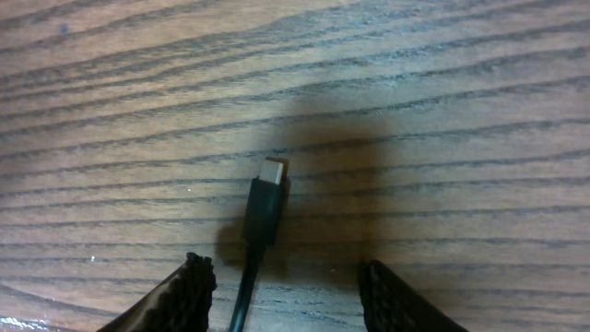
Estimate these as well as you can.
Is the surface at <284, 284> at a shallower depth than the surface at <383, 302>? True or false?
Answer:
False.
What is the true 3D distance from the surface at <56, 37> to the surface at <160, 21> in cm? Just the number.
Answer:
4.3
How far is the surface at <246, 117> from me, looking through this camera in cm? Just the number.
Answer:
10.3
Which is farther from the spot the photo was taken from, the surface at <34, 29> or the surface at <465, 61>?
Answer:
surface at <34, 29>
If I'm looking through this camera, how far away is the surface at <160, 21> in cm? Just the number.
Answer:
10.5
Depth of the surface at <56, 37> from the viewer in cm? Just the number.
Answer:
11.2
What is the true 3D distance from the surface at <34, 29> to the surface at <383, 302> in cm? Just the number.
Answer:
15.3
